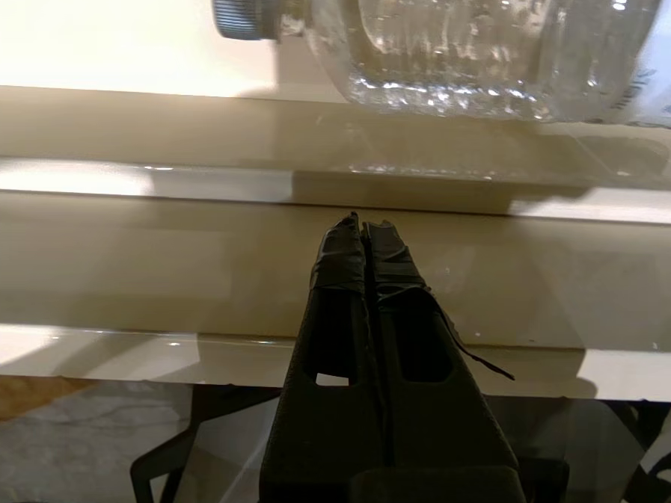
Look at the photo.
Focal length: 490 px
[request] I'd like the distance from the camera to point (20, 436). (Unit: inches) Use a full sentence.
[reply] The distance from the camera to point (20, 436) is 32.6 inches.
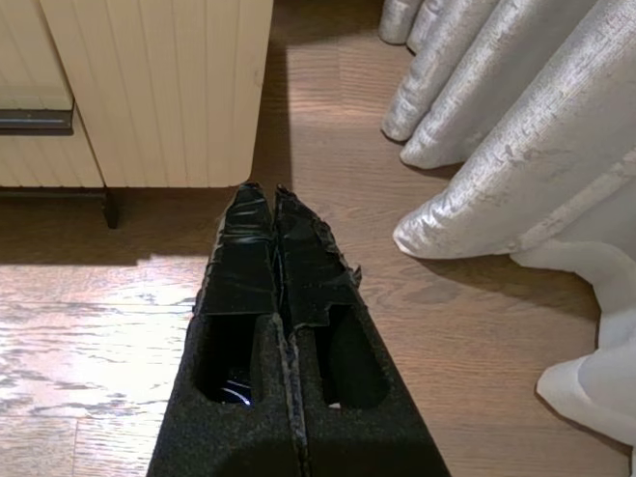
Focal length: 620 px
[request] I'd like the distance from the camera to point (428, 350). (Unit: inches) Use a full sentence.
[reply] The distance from the camera to point (428, 350) is 27.6 inches.
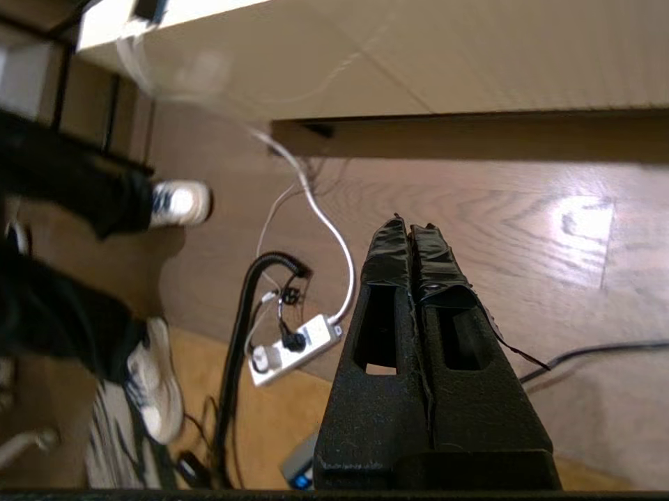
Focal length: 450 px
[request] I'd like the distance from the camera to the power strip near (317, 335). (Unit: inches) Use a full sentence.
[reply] The distance from the camera to the power strip near (317, 335) is 33.6 inches.
